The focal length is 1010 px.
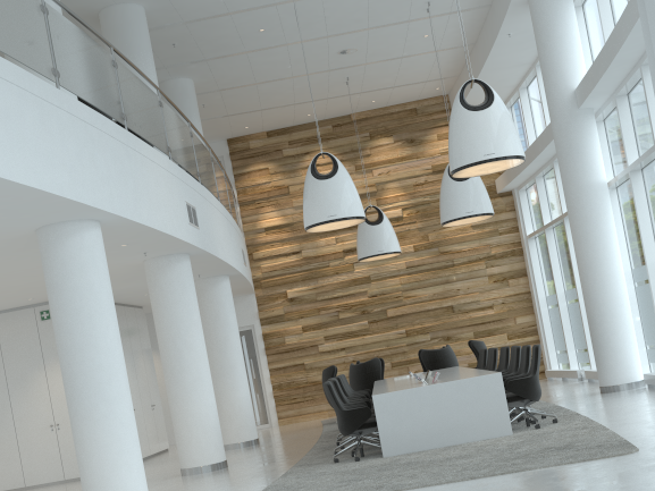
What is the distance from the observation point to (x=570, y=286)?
2017 centimetres

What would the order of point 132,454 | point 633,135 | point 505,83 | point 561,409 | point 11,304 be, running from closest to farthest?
1. point 132,454
2. point 561,409
3. point 633,135
4. point 11,304
5. point 505,83

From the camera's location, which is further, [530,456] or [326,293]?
[326,293]

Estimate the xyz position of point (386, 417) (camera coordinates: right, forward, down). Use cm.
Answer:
(68, 1140, 197)

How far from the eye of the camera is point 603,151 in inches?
637

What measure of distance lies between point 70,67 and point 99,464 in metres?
3.99

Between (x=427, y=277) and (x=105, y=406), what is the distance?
13424 millimetres

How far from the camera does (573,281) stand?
65.2 feet

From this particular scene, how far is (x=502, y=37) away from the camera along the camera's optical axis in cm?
1767

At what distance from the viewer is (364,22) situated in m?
17.3

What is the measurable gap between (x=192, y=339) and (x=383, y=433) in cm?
379

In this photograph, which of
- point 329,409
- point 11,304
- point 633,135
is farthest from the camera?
point 329,409

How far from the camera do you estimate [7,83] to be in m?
8.58

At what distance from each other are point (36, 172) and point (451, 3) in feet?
33.3

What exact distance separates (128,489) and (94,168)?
3.26m

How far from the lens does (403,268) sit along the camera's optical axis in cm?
2284

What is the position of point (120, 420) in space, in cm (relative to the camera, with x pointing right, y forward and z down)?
(-212, 1021, 179)

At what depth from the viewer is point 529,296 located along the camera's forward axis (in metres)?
22.5

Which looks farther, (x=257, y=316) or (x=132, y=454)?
(x=257, y=316)

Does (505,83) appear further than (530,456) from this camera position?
Yes

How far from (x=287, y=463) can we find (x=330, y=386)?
191 centimetres

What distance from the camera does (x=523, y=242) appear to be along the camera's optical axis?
885 inches

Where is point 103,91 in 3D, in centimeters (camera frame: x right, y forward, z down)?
(-242, 1114, -165)
